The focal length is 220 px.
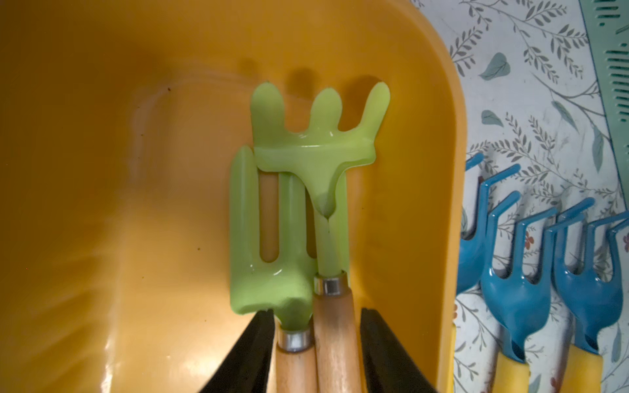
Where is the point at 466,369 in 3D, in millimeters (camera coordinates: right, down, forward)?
(116, 124, 168)

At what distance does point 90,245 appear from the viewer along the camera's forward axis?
10.0 centimetres

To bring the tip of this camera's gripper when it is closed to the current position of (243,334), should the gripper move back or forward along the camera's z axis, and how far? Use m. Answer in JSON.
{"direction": "back", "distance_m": 0.018}

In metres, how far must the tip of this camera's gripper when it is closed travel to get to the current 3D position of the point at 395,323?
0.05

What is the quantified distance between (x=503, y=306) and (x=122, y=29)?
271mm

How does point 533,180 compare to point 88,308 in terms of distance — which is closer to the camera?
point 88,308

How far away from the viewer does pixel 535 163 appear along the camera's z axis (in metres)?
0.18

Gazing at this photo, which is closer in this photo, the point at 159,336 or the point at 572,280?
the point at 159,336

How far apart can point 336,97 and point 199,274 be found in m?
0.12

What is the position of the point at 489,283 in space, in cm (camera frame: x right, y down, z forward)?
(13.1, 6.1, 16.5)

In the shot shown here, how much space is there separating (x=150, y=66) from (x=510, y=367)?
0.29 metres

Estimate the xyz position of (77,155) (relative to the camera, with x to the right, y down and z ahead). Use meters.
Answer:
(-0.097, -0.016, 0.090)

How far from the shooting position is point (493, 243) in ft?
0.55

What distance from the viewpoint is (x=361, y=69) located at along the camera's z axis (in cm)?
11.2

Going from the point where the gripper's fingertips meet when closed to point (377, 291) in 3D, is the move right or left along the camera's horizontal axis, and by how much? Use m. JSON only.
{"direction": "right", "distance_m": 0.036}

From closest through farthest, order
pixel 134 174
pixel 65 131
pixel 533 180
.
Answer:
pixel 65 131, pixel 134 174, pixel 533 180

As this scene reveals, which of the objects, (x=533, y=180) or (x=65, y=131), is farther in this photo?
(x=533, y=180)

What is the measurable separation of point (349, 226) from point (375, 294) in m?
0.04

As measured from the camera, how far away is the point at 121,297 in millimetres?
113

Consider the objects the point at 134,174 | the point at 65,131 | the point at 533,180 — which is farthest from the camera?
the point at 533,180

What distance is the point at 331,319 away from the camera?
0.11 meters

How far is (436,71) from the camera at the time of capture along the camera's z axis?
0.303ft

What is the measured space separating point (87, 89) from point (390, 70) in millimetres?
131

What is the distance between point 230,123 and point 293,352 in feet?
0.39

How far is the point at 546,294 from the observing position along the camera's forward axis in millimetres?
176

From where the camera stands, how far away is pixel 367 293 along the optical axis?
0.439 ft

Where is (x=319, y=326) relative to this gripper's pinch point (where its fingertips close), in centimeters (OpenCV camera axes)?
(0.2, 1.0, 1.4)
